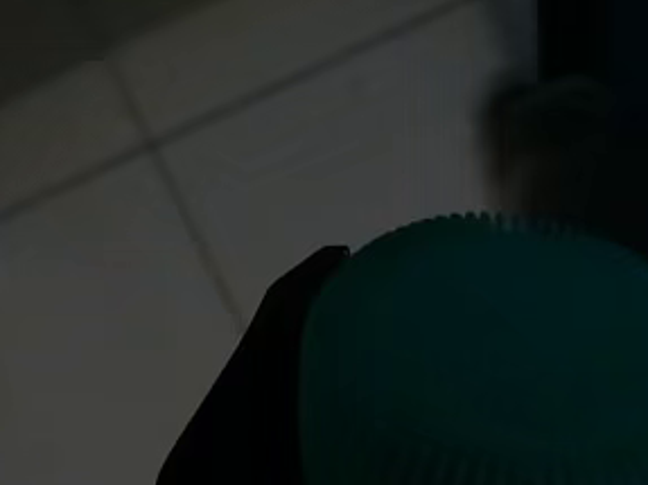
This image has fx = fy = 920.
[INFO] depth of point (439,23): 63.5 cm
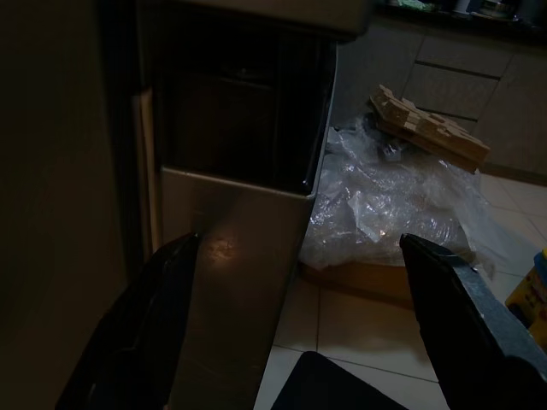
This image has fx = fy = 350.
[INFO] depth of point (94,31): 8.0 cm
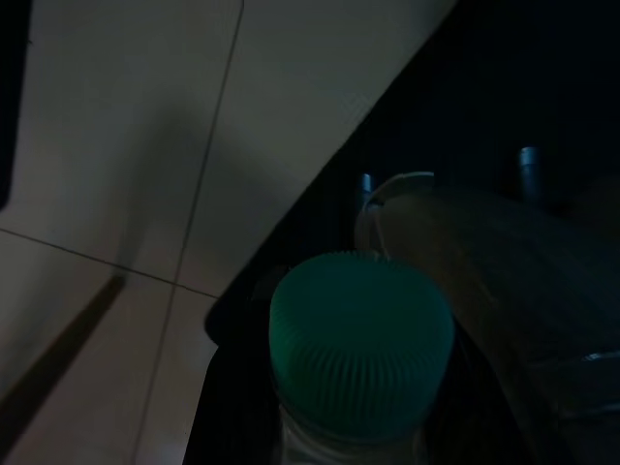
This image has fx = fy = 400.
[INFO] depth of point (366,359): 6.0 cm
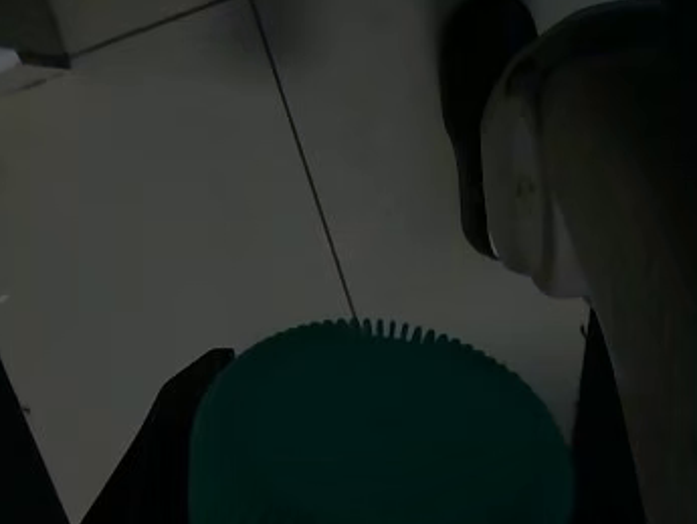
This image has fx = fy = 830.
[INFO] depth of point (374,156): 63.0 cm
